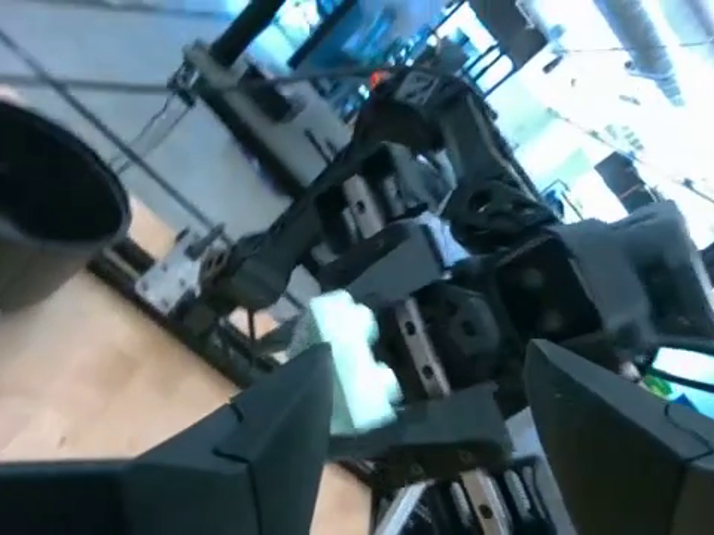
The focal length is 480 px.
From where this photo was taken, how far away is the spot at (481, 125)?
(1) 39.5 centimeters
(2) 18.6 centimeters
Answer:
1
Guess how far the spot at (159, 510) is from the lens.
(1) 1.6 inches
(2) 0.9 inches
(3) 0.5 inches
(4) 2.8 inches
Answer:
1
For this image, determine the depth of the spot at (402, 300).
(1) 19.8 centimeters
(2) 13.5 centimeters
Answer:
1
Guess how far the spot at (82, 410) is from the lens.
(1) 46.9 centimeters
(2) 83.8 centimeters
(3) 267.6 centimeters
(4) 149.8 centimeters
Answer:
1
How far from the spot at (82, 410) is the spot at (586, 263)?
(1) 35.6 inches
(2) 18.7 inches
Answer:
2
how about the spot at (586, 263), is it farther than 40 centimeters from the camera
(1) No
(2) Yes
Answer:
1
